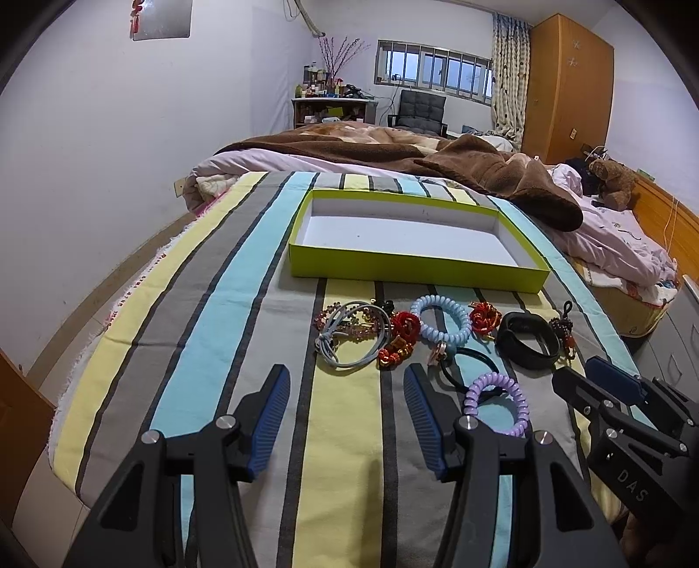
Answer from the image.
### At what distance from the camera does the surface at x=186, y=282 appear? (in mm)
It's 233 millimetres away.

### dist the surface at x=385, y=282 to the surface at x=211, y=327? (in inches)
Somewhere around 6.3 inches.

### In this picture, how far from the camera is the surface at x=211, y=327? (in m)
Depth: 0.195 metres.

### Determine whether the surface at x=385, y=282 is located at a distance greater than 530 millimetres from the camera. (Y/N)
N

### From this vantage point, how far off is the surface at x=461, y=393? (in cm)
Approximately 16.1 centimetres.

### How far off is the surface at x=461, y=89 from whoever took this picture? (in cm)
Close to 188.2 centimetres.

